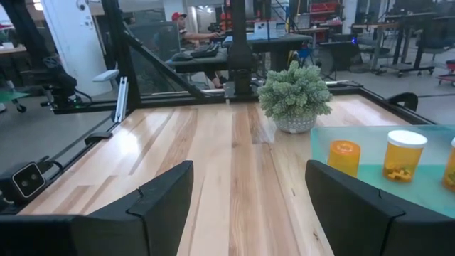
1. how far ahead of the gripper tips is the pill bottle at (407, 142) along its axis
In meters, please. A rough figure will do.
Approximately 0.20 meters.
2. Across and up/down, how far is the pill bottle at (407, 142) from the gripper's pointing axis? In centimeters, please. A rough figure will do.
Right 24 centimeters / down 7 centimeters.
